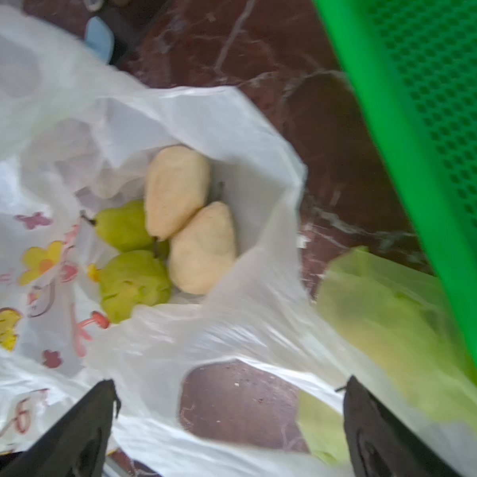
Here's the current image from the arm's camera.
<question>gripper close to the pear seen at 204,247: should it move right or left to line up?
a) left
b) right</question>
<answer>a</answer>
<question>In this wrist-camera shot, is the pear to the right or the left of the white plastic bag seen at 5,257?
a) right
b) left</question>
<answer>a</answer>
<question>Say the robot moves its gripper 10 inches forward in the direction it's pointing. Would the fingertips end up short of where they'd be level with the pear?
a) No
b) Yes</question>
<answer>a</answer>
